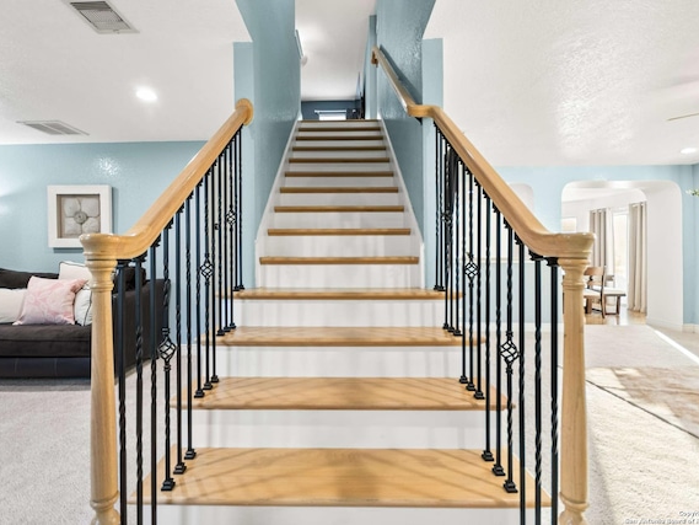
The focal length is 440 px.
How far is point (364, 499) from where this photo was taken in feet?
4.37

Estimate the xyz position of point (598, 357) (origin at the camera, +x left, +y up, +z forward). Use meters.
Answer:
(-2.62, -0.99, 4.72)

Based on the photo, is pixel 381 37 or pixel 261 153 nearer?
pixel 261 153

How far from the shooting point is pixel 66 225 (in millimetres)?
4910

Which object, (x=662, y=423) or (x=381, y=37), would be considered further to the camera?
(x=381, y=37)

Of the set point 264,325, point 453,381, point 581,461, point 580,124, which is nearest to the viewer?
point 581,461

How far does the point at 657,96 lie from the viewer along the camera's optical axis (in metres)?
3.46

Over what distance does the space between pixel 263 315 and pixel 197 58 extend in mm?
1770

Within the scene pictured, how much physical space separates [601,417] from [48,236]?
5.57 m

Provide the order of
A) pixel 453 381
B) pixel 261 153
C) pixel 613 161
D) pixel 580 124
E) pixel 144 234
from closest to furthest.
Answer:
1. pixel 144 234
2. pixel 453 381
3. pixel 261 153
4. pixel 580 124
5. pixel 613 161

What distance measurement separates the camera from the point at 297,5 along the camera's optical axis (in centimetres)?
595

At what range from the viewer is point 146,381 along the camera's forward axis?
350 centimetres

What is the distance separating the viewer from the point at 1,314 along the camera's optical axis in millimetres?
3695

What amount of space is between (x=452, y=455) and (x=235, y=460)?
773 millimetres

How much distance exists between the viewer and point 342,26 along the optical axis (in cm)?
657

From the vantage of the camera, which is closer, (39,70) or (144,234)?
(144,234)

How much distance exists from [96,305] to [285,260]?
1.55 m

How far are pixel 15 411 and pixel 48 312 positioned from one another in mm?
991

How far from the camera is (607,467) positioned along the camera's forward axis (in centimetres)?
226

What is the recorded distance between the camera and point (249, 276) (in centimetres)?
252

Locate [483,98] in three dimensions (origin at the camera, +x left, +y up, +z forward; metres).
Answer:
(-1.09, 1.34, 3.65)

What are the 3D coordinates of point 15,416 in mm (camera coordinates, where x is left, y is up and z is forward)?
(2231, -1025, 2880)

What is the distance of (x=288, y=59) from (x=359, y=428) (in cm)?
345
